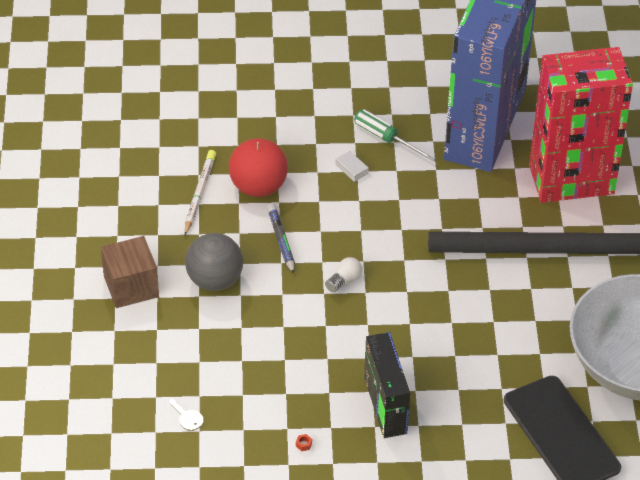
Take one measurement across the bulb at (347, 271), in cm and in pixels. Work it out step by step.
Physical size: about 4.8 cm
Edge pixels: (329, 290), (358, 261)
Size in pixels = sqrt((358 - 329)^2 + (290 - 261)^2) = 41 px
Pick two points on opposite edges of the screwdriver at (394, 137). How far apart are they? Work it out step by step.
Physical size: about 11.5 cm
Edge pixels: (356, 115), (434, 160)
Size in pixels = sqrt((434 - 356)^2 + (160 - 115)^2) = 90 px
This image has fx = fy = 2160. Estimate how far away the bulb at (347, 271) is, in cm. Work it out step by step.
Distance = focal length * physical size / size in pixels = 2160 * 4.8 / 41 = 252.9 cm
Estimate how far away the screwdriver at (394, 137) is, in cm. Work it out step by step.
Distance = focal length * physical size / size in pixels = 2160 * 11.5 / 90 = 276.0 cm
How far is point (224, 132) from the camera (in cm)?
265.7
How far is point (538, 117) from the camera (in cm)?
254.3
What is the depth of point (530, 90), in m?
2.711
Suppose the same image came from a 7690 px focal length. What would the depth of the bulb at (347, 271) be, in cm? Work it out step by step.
Distance = focal length * physical size / size in pixels = 7690 * 4.8 / 41 = 900.3 cm
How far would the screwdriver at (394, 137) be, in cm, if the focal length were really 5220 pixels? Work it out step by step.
Distance = focal length * physical size / size in pixels = 5220 * 11.5 / 90 = 667.0 cm
